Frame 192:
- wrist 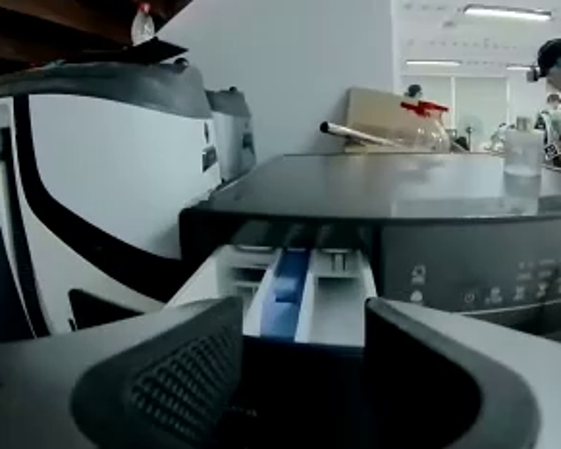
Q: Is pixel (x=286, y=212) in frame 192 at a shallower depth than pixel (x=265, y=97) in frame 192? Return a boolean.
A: True
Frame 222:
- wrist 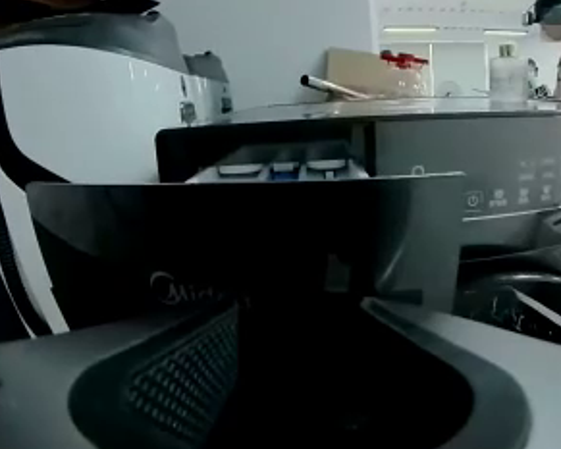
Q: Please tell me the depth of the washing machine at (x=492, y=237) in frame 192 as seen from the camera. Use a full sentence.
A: The washing machine at (x=492, y=237) in frame 192 sits 222 millimeters from the camera.
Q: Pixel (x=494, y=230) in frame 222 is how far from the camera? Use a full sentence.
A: The depth at pixel (x=494, y=230) in frame 222 is 225 millimeters.
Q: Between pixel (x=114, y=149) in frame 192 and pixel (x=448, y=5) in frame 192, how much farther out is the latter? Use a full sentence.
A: The depth of pixel (x=448, y=5) in frame 192 exceeds that of pixel (x=114, y=149) in frame 192 by 2292 millimeters.
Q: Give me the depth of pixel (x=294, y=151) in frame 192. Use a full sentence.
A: By my estimate, pixel (x=294, y=151) in frame 192 is 1654 millimeters from the camera.
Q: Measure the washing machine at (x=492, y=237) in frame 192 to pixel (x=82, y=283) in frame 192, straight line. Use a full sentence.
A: Between the washing machine at (x=492, y=237) in frame 192 and pixel (x=82, y=283) in frame 192, the distance is 605 millimeters.
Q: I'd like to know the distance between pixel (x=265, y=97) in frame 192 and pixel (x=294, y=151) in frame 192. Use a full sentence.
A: Measured in 3D, the distance from pixel (x=265, y=97) in frame 192 to pixel (x=294, y=151) in frame 192 is 359 millimeters.
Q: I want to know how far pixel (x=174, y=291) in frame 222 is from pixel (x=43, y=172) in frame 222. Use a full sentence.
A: The straight-line distance between pixel (x=174, y=291) in frame 222 and pixel (x=43, y=172) in frame 222 is 452 millimeters.
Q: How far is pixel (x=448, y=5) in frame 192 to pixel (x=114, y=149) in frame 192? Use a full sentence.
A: Measured point to point, pixel (x=448, y=5) in frame 192 and pixel (x=114, y=149) in frame 192 are 4291 millimeters apart.
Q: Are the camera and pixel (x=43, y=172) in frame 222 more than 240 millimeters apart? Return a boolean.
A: True
